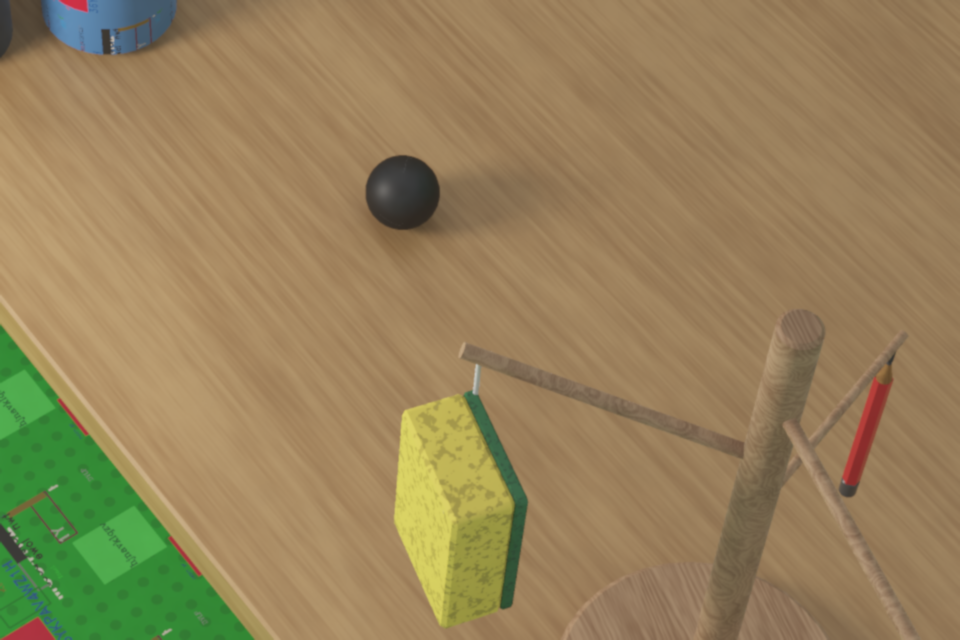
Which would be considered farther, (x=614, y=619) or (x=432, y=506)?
(x=614, y=619)

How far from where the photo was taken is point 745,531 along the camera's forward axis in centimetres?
125.0

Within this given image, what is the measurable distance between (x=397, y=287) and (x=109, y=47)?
0.773 ft

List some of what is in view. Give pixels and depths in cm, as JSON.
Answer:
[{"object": "sponge", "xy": [459, 508], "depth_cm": 117.6}, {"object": "ball", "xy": [402, 192], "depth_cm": 154.0}]

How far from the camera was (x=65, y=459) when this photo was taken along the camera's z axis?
8.288ft

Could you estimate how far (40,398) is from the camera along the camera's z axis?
2563mm

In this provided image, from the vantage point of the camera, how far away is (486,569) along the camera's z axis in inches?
47.92

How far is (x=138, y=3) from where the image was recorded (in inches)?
62.96

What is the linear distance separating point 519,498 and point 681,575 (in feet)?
0.905

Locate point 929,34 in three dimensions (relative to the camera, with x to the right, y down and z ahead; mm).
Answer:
(277, -176, 1685)

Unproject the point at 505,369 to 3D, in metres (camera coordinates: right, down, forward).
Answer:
(0.011, 0.021, 1.187)

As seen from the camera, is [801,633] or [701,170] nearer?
[801,633]

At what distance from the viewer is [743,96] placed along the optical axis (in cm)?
164.7

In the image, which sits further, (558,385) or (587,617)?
(587,617)

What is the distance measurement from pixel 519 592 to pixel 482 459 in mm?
263

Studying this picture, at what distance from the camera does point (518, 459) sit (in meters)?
1.488

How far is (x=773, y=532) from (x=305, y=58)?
41.4 centimetres

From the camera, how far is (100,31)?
1.610 metres
